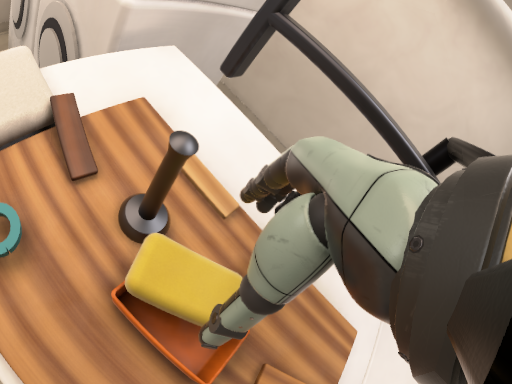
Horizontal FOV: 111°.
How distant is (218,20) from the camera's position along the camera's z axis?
748 millimetres

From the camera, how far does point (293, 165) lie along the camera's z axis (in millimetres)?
122

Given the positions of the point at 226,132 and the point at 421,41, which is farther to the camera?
the point at 421,41

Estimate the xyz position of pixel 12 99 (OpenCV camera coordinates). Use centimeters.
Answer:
(-35.4, -13.5, 25.2)

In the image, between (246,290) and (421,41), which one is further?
(421,41)

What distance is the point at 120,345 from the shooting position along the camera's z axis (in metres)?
0.225

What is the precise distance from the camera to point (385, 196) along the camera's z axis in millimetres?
65

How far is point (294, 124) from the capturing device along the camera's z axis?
2.001 meters

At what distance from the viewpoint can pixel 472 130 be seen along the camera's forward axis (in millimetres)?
1307

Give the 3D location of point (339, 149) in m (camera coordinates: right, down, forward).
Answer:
(0.034, -0.017, 0.104)

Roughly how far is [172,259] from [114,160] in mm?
190

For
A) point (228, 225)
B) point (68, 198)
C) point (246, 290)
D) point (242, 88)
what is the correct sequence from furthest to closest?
point (242, 88) > point (228, 225) > point (68, 198) > point (246, 290)

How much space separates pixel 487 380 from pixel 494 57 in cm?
197.1

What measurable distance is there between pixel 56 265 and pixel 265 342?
0.283m

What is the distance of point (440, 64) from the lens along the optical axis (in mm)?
1250

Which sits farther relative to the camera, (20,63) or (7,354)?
(20,63)

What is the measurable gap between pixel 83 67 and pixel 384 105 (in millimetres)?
1722

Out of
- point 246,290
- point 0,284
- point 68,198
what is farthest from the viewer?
point 68,198

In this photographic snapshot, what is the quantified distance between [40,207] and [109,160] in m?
0.121

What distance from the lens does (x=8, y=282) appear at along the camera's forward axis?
0.181 m

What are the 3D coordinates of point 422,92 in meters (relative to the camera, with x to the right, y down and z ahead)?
(1.084, -0.648, 1.401)

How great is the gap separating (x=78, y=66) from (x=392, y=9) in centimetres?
173.9

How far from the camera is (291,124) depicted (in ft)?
6.607
